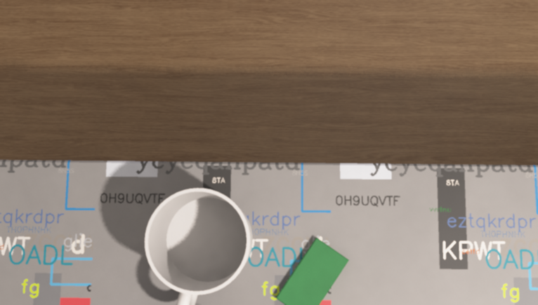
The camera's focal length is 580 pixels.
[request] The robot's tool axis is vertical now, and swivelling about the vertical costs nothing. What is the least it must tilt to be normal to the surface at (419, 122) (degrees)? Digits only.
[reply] 0
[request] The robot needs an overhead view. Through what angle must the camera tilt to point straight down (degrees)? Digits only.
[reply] 8
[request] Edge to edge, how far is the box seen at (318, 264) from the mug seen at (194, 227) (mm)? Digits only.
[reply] 40
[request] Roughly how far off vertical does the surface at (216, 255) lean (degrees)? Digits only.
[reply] 90
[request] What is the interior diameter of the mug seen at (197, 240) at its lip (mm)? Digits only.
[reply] 77
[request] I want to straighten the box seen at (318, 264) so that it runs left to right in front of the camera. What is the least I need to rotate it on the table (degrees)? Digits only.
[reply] 55
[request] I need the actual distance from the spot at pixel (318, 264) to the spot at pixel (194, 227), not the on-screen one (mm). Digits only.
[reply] 119
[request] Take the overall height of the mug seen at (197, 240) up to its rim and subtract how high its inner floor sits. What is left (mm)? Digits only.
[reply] 85
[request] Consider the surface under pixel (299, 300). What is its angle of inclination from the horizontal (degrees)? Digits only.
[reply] 0
